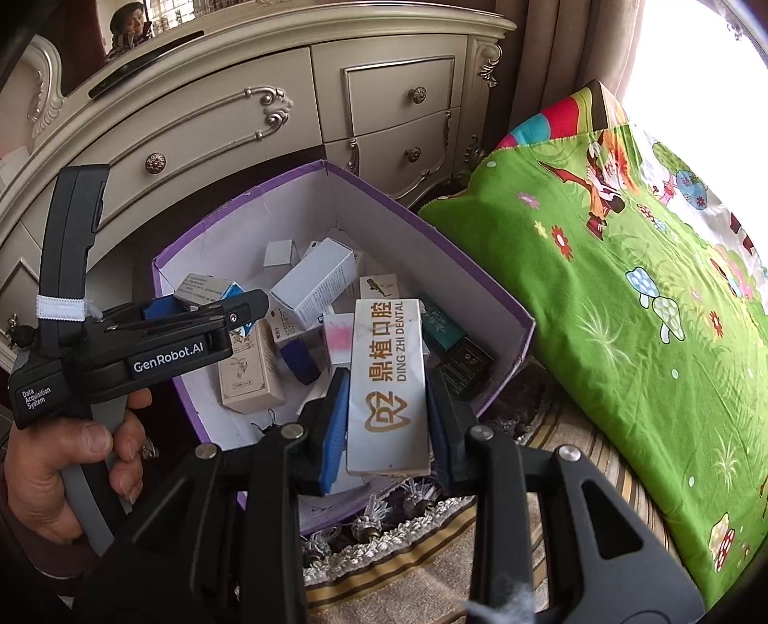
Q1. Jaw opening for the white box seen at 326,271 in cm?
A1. 5.0 centimeters.

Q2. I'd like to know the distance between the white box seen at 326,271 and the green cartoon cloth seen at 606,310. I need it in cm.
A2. 26.0 centimeters.

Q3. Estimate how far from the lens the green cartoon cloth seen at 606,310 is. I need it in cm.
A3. 21.1 centimeters.

